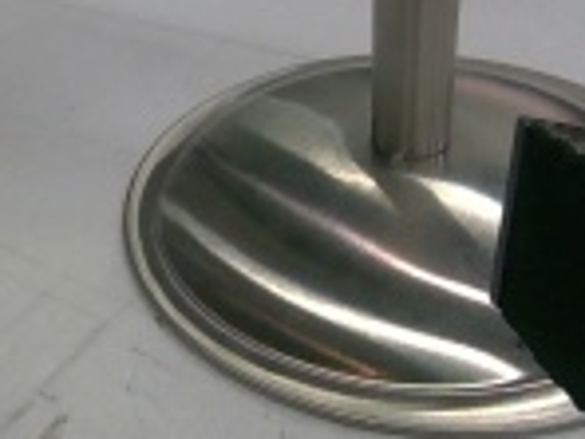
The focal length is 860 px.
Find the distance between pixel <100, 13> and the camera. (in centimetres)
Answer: It's about 33.2 centimetres away.
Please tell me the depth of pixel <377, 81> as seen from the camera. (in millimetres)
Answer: 220 millimetres, roughly.
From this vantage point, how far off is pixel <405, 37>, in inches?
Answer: Pixel <405, 37> sits about 8.1 inches away.
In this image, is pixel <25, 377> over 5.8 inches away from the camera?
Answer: Yes.
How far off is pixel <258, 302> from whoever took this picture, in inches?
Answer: That's 7.9 inches.
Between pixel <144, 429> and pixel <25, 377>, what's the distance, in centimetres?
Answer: It's about 3.1 centimetres.
